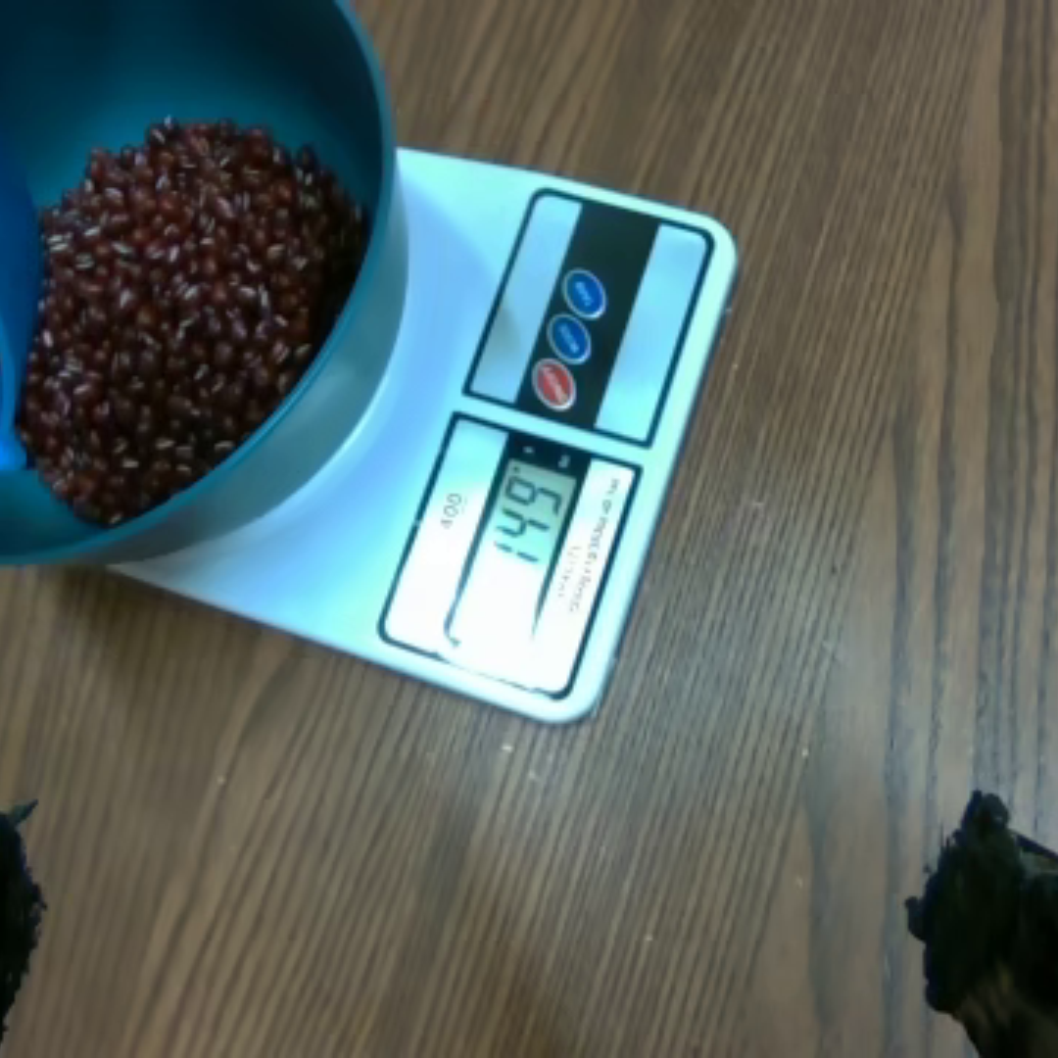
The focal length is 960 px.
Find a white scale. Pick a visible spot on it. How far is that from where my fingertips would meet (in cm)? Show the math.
Where the fingertips would meet: at (490, 869), depth: about 9.5 cm
White scale: at (448, 559), depth: about 26.6 cm
Forward = object depth - fingertip depth = 26.6 - 9.5 = 17.1 cm
Right of the fingertips: about -1.4 cm
Down from the fingertips: about -2.6 cm
Total distance = sqrt(forward^2 + right^2 + down^2) = sqrt(17.1^2 + (-1.4)^2 + (-2.6)^2) = 17.4 cm
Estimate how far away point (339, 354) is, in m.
0.196
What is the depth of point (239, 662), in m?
0.292
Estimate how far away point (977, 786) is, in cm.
24.1
